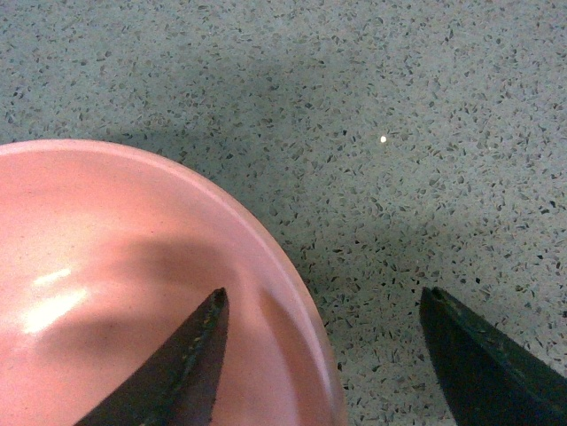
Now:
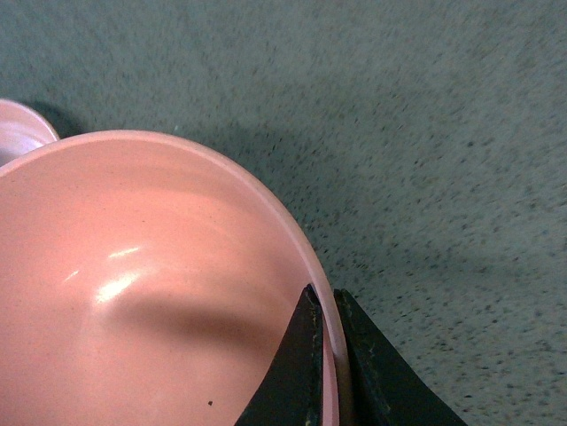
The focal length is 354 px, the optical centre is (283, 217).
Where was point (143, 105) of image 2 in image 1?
out of view
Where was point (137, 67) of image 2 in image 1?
out of view
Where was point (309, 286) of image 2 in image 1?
on the gripper
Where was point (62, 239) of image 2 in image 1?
out of view
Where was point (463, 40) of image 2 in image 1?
out of view
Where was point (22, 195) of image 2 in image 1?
out of view
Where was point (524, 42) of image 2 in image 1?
out of view
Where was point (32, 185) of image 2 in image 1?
out of view
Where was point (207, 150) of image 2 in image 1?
moved
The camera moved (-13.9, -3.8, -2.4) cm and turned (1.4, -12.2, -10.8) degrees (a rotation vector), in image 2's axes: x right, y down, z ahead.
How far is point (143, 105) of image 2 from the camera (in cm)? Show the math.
Match in image 1: out of view, so can't triangulate
Depth by eye ≈ 26.7 cm
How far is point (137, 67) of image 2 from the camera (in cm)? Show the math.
Match in image 1: out of view, so can't triangulate
Depth by eye ≈ 28.2 cm
